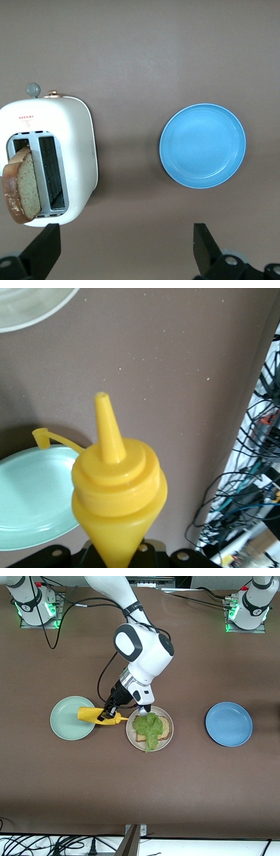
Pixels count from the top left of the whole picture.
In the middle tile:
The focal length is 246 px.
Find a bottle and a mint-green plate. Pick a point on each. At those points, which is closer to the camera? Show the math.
Bottle: at (117, 484), depth ≈ 8.9 cm
Mint-green plate: at (18, 502), depth ≈ 34.1 cm
Compare the depths: 8.9 < 34.1
Closer: bottle
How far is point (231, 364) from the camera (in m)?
0.43
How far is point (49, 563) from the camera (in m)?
0.10
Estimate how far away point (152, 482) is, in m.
0.10
